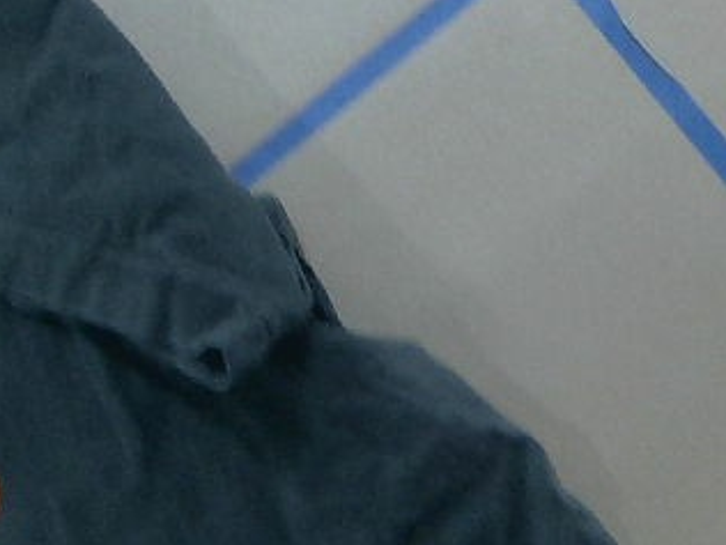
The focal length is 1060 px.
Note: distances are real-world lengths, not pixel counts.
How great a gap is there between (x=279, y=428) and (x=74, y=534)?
82mm

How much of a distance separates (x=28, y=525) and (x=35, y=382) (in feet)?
0.165

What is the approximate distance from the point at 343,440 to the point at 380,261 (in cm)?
6.4

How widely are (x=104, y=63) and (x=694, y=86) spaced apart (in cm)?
20.0

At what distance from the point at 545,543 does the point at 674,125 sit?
14.9 cm

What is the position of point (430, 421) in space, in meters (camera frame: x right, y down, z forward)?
(0.023, 0.050, 0.354)

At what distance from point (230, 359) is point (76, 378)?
2.40 inches

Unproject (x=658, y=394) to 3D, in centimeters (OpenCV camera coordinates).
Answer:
(9.9, 4.1, 34.8)

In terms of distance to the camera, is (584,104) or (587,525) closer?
(587,525)

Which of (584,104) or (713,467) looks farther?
(584,104)

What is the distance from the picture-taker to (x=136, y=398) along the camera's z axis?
0.379m

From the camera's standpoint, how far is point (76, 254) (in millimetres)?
372

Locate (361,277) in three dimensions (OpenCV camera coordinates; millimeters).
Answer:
(0, 2, 374)

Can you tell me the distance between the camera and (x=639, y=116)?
0.362 m

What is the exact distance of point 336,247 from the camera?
0.378m

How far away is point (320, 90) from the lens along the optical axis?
1.270ft

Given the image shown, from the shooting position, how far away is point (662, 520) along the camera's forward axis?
0.341 metres

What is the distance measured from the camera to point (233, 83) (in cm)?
39.4

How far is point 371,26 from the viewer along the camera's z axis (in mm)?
387

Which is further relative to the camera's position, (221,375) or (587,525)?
(221,375)

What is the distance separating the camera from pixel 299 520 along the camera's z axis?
1.197ft
